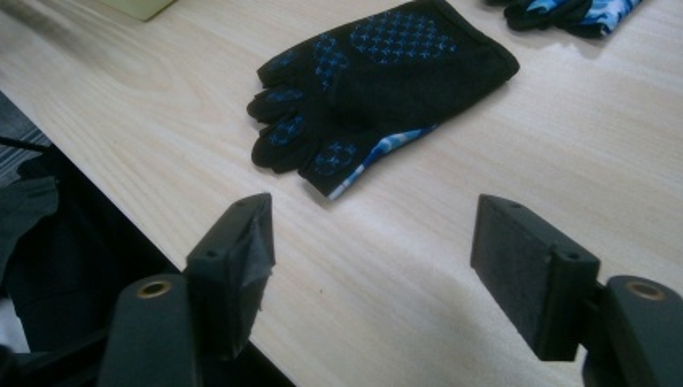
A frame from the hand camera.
How far away does the black glove at (379,89) sit from the point where this was shot?
(A) 166 millimetres
(B) 296 millimetres
Answer:
A
What's the distance to the point at (155,244) from the camera position?
(A) 95 millimetres
(B) 148 millimetres
Answer:
B
How far does the camera sit from the point at (426,282)?
(A) 58 millimetres
(B) 27 millimetres
(C) 275 millimetres
(D) 126 millimetres
Answer:
D
how far is it the point at (227,170) to the black glove at (379,89)
(A) 172 millimetres
(B) 81 millimetres
Answer:
B
In this picture, how far from the camera is the point at (227,170)?
(A) 113 millimetres
(B) 78 millimetres
(C) 164 millimetres
Answer:
C
how far past the point at (295,281) is the point at (451,112), depth-wise
(A) 29 millimetres
(B) 52 millimetres
Answer:
A
How far away does the point at (421,368) sit from the point where this was shot?
(A) 165 millimetres
(B) 244 millimetres
(C) 112 millimetres
Answer:
C
What distance is the point at (310,231) from the camera at?
(A) 505 millimetres
(B) 142 millimetres
(C) 951 millimetres
(D) 268 millimetres
Answer:
B
